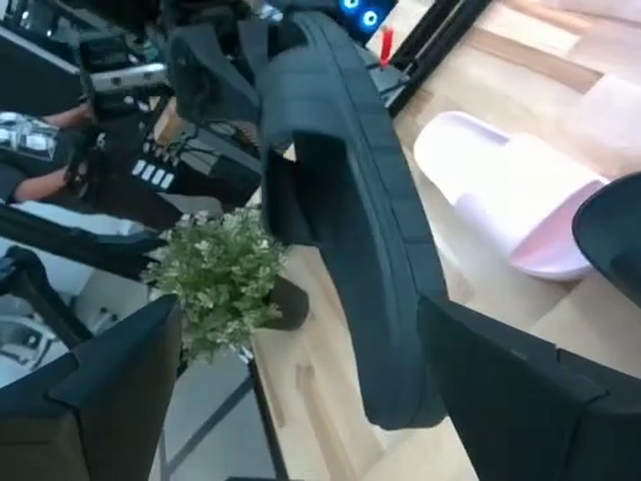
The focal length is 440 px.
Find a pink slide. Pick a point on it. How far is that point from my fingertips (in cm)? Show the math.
Where the fingertips would meet: at (311, 312), depth ≈ 10.9 cm
Pink slide: at (514, 186), depth ≈ 37.5 cm
Ahead = object depth - fingertip depth = 37.5 - 10.9 = 26.6 cm
Right of the fingertips ≈ 20.3 cm
Down from the fingertips ≈ -6.4 cm
Straight-line distance = √(ahead² + right² + down²) = √(26.6² + 20.3² + (-6.4)²) = 34.1 cm
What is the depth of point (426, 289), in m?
0.169
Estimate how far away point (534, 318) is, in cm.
37.1
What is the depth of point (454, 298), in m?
0.440
